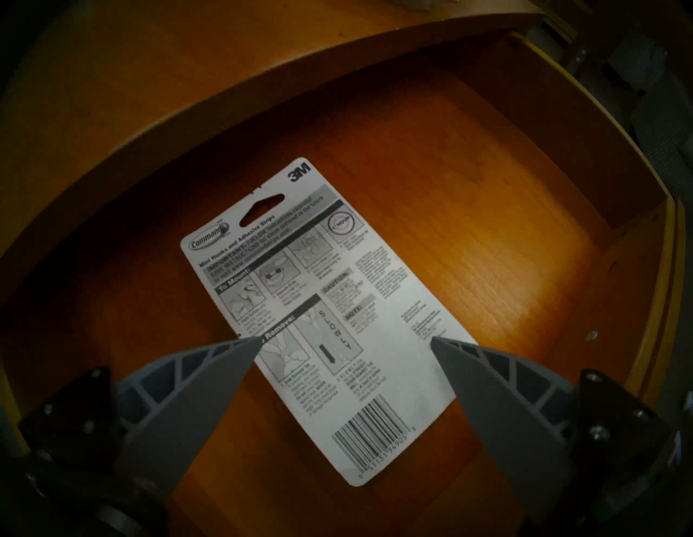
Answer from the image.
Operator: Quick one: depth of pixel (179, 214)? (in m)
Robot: around 0.172 m
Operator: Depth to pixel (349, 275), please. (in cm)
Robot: around 14.1 cm
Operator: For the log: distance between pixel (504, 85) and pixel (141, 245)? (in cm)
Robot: around 35.0 cm
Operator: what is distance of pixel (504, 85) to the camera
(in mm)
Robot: around 229 mm
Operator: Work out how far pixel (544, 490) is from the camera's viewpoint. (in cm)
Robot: around 4.9 cm
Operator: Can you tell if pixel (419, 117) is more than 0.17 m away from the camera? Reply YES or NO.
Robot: YES
